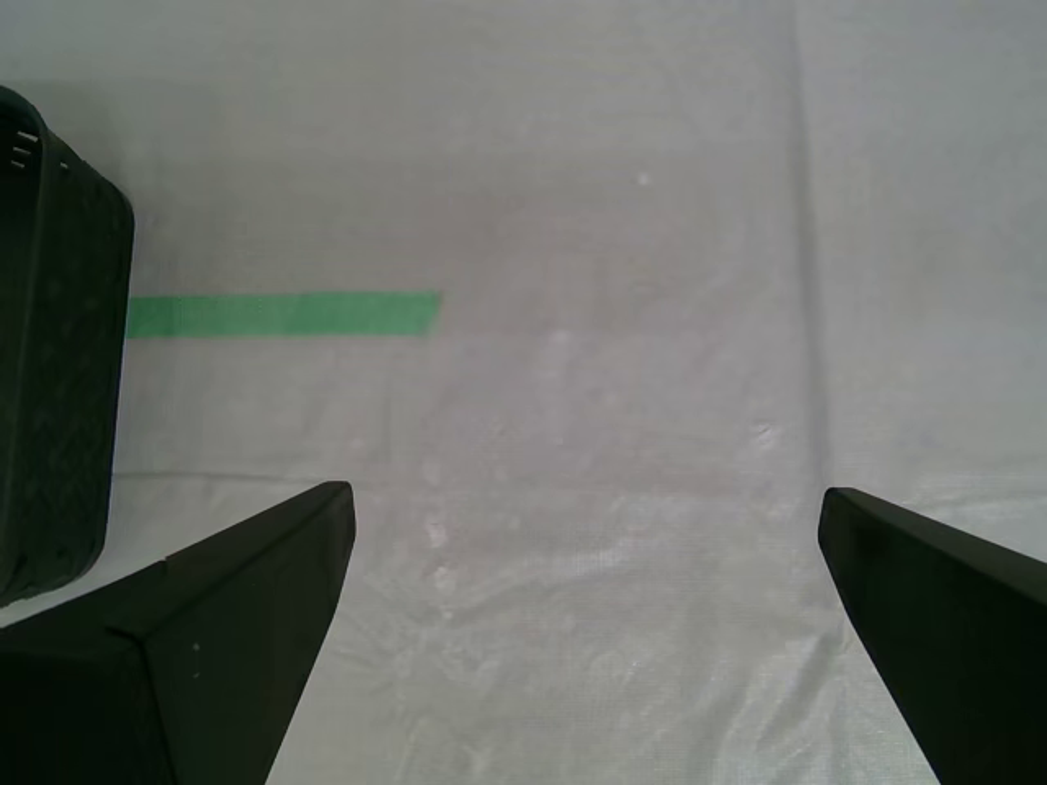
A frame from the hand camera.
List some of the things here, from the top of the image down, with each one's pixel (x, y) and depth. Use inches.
- dark green plastic basket: [67, 234]; 9.2 in
- green tape strip: [350, 313]; 10.8 in

